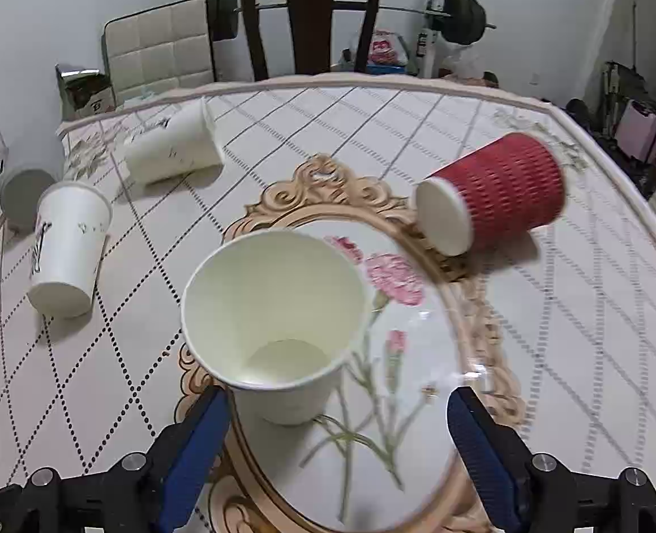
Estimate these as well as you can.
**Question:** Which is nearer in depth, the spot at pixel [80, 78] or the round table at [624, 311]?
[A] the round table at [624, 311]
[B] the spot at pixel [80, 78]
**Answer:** A

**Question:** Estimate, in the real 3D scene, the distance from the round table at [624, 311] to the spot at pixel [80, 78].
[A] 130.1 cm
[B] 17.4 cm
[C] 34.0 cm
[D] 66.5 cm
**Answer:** A

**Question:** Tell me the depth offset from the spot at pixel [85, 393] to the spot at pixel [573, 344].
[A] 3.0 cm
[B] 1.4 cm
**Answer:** A

